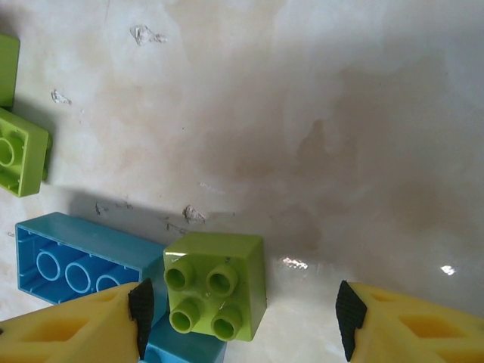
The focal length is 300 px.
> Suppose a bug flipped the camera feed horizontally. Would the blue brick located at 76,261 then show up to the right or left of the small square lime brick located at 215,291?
right
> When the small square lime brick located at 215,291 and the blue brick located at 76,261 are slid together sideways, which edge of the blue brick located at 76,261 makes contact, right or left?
right
